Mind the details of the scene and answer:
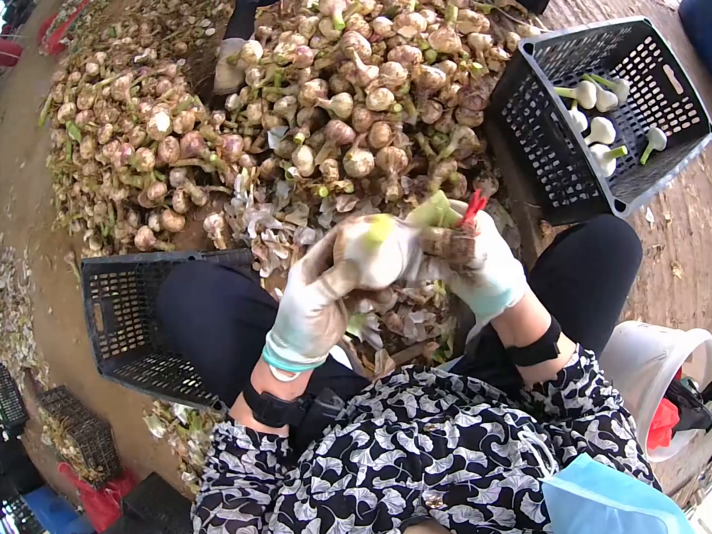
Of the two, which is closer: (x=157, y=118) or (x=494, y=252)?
(x=494, y=252)

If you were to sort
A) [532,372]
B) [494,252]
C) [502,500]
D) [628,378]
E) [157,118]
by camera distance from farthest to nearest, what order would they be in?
[157,118], [628,378], [532,372], [494,252], [502,500]

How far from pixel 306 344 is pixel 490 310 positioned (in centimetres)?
17.3

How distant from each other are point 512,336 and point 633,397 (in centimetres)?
34.5

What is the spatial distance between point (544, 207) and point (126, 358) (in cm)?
110.6

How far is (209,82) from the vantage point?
0.698m

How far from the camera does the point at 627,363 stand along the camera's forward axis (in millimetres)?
377

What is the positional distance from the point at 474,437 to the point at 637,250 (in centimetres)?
31.1

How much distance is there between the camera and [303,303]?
25.3 cm

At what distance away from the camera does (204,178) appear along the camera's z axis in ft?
2.288

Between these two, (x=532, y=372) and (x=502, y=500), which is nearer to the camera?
(x=502, y=500)

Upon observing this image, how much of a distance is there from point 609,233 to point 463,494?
338mm

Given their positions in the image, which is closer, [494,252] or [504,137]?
[494,252]

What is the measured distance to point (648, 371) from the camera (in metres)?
0.316

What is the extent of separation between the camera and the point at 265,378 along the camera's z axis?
0.902 feet

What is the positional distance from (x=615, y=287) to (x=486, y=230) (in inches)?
8.42

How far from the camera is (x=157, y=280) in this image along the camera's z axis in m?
0.736

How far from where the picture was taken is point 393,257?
0.854 ft

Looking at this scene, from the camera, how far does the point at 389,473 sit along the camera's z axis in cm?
20.3

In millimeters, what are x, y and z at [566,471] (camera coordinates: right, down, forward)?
(121, 125, 119)

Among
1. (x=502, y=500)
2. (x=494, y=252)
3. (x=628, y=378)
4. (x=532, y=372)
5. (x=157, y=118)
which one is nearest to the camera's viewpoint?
(x=502, y=500)

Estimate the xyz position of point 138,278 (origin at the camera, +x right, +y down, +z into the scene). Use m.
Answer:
(-0.625, 0.042, 0.720)

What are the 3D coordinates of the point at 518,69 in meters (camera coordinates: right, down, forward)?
(0.245, -0.299, 0.348)
